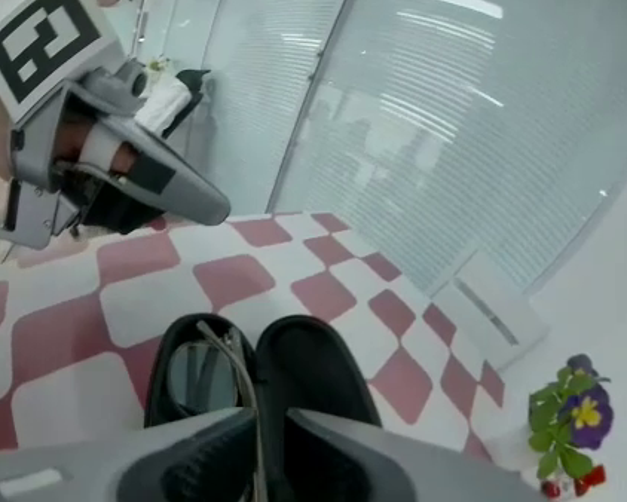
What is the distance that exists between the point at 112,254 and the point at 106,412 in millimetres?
160

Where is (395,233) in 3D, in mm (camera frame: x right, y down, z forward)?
(288, -64, 796)

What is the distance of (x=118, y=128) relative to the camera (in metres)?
0.090

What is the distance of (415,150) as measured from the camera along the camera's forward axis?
2.344 feet

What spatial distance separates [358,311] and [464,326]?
0.588m

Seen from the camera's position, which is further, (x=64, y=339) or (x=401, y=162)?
(x=401, y=162)

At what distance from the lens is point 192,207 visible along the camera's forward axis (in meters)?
0.138

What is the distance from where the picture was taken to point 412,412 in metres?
0.183

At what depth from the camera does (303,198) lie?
1.031m

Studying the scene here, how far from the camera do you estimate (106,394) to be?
88mm

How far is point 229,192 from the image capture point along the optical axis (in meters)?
1.379

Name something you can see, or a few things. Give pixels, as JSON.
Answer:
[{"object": "dark glasses", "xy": [184, 372]}]

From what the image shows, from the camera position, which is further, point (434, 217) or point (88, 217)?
point (434, 217)

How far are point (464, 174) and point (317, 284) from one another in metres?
0.645

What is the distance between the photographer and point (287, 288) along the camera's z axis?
9.75 inches

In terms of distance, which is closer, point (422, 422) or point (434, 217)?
point (422, 422)

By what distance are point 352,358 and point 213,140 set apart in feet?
5.346

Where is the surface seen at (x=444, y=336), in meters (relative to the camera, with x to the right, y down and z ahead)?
(0.208, 0.122, 0.315)
